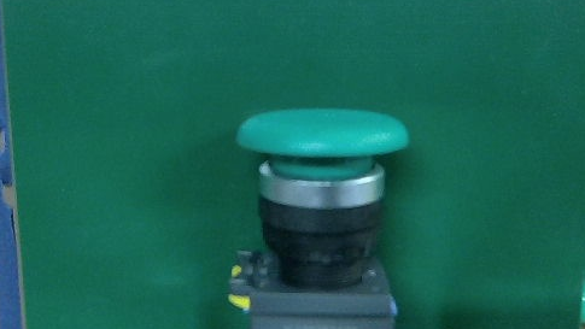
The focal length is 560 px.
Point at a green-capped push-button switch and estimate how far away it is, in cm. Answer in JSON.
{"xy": [310, 142], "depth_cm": 12.4}
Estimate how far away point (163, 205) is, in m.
0.146
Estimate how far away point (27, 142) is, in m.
0.144
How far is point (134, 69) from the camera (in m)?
0.141
